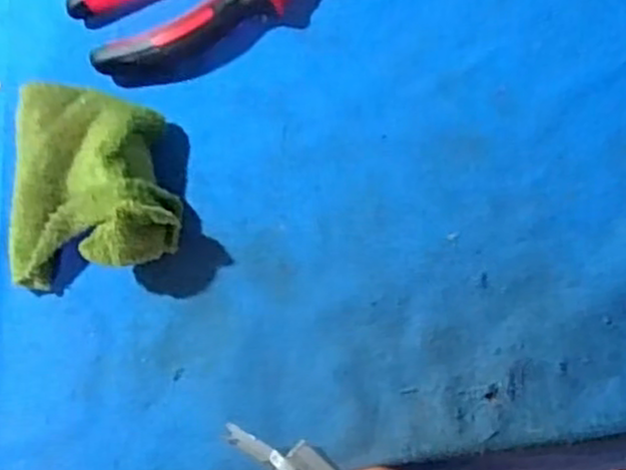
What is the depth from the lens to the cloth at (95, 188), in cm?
34.3
